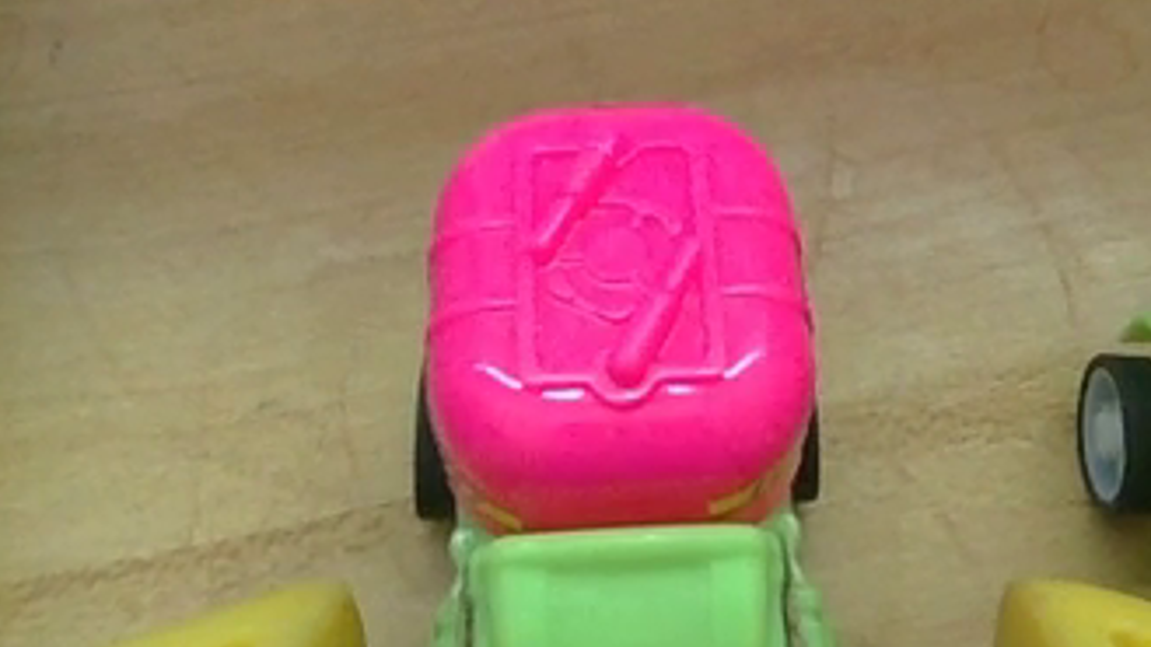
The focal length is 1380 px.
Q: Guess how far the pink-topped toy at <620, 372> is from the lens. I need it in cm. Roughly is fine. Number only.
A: 8
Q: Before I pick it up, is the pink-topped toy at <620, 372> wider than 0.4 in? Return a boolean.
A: True
